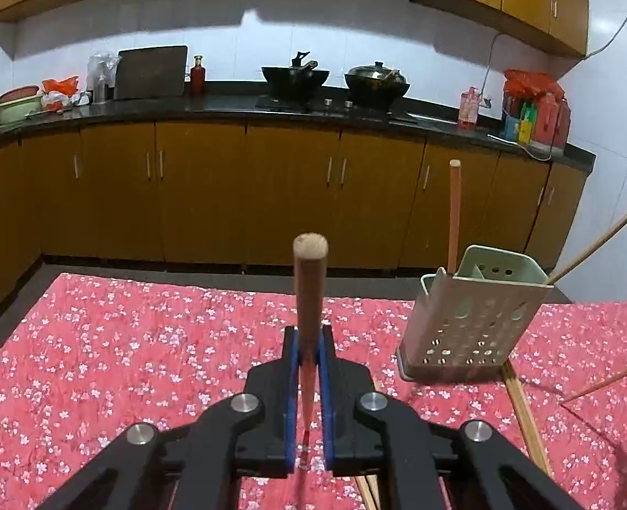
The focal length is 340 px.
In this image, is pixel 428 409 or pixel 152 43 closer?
pixel 428 409

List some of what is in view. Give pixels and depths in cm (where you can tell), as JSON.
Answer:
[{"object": "wooden chopstick", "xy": [309, 291]}, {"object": "red flowered tablecloth", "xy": [117, 363], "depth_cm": 30.7}, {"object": "pale perforated utensil holder", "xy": [469, 319], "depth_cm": 29.7}]

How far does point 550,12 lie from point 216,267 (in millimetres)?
2334

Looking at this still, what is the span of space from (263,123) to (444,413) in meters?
1.20

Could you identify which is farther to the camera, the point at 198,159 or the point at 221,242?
the point at 221,242

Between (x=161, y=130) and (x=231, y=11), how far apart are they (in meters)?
0.85

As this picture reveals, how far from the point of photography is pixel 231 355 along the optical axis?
0.35 metres

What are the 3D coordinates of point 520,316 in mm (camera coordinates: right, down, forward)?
(213, 63, 297)

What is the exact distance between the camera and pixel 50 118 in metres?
1.15

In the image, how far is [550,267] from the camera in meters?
1.79

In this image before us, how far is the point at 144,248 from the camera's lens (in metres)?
1.45

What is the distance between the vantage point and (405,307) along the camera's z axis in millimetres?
456

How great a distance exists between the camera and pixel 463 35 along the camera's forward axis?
61.99 inches

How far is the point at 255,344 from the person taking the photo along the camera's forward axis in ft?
1.21

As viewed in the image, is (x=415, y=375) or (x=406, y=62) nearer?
(x=415, y=375)

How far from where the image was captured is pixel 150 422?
258 mm

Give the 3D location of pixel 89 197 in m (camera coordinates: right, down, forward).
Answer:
(-1.014, -0.260, 1.279)

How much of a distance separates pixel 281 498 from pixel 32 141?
170.5 centimetres
